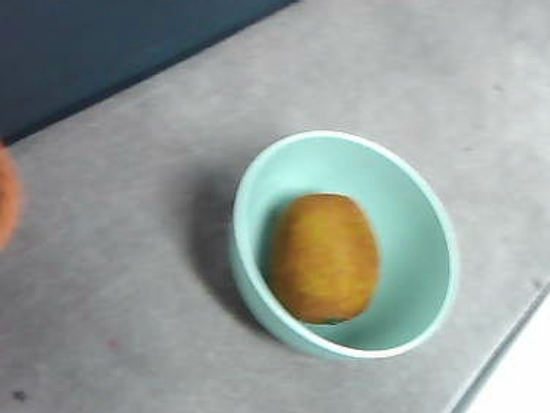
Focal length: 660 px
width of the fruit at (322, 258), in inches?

2 inches

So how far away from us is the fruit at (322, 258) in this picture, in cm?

33 centimetres

